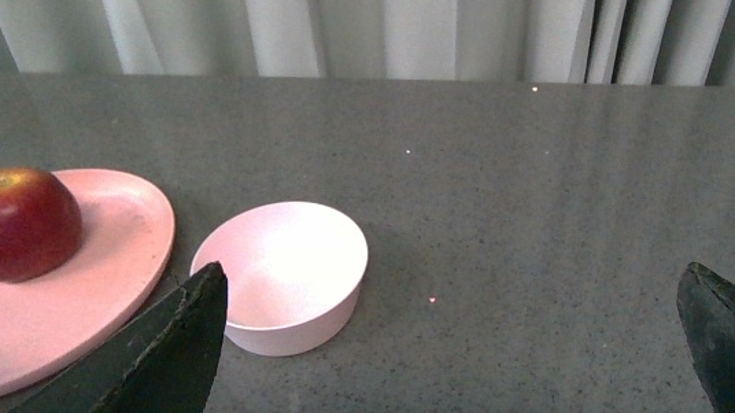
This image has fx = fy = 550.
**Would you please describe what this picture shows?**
A red apple on a pink plate and an empty pink bowl sit on a dark speckled surface in front of a pale curtain, with dark gripper fingers at the edges.

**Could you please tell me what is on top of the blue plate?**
The plate is pink; an apple is on it.

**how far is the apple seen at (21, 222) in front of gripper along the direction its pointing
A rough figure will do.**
24 cm

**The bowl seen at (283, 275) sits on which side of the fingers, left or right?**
left

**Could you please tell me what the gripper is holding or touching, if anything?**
The gripper doesn't appear to be holding anything.

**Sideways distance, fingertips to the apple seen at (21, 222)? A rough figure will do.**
29 cm to the left

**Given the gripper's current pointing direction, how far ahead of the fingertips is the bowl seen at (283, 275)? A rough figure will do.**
24 cm

